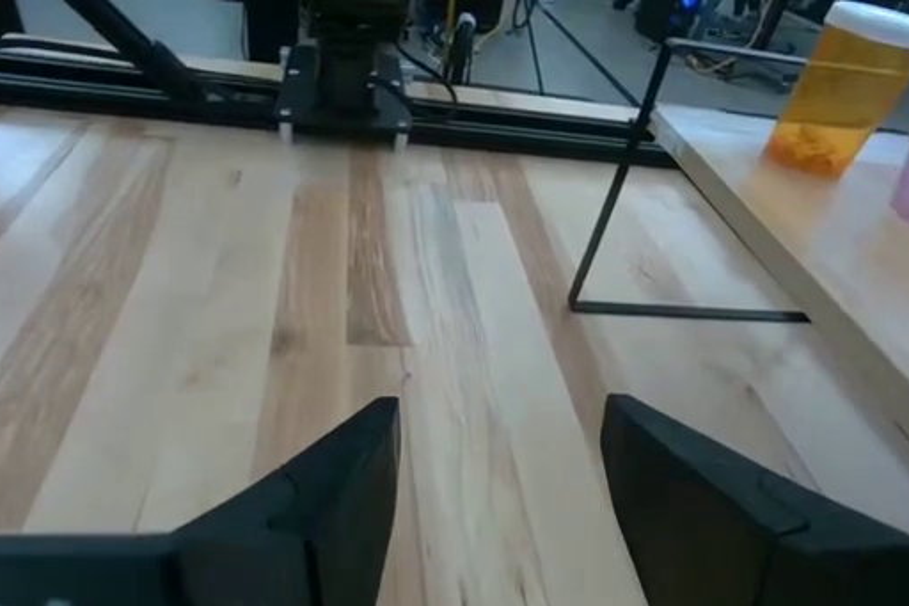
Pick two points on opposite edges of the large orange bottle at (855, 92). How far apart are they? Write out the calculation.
Actual size ≈ 4.1 cm
Edges: (804, 68), (891, 109)
Size in the image = √((891 − 804)² + (109 − 68)²) = 96 px
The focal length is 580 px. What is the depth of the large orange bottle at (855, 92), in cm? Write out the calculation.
Depth = focal length × actual size / size in the image = 580 × 4.1 / 96 = 24.8 cm
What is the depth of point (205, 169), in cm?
46.9
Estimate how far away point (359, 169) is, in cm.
51.1
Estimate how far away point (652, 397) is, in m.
0.354
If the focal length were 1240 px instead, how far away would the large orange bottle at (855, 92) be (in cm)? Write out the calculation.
Depth = focal length × actual size / size in the image = 1240 × 4.1 / 96 = 53.0 cm
